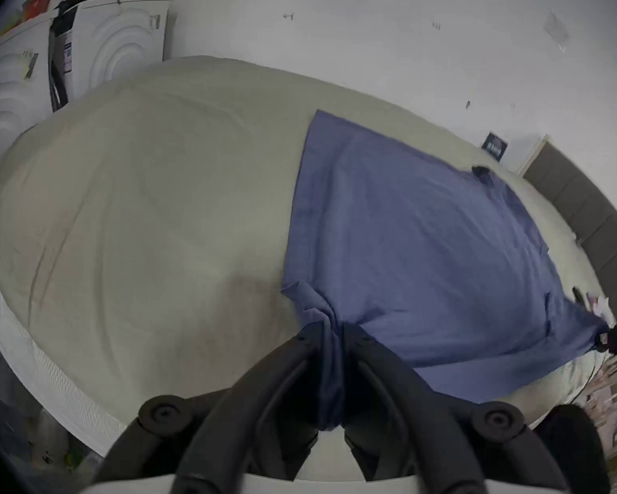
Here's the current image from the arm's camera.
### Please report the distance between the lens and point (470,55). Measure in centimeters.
roughly 61.1 cm

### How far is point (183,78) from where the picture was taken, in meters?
roughly 0.500 m

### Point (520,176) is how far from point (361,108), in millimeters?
roughly 1203 mm

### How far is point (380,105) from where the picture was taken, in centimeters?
roughly 76.1 cm

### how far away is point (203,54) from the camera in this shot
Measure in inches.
roughly 31.7 in

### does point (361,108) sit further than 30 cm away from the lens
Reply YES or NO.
YES

